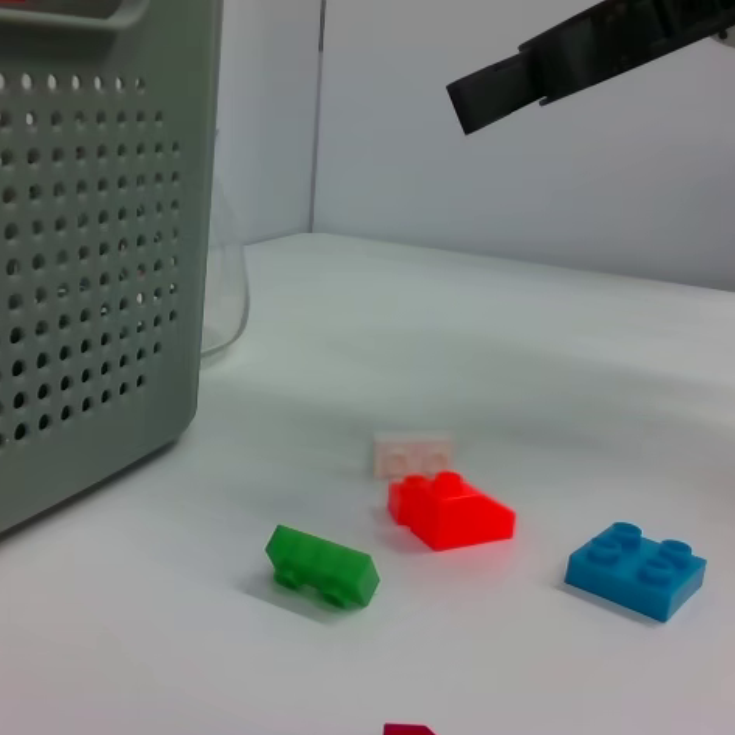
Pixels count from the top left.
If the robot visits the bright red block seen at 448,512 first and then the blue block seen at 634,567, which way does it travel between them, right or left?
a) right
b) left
a
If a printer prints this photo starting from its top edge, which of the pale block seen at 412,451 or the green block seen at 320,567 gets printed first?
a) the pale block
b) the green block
a
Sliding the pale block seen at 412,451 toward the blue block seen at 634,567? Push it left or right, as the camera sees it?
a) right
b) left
a
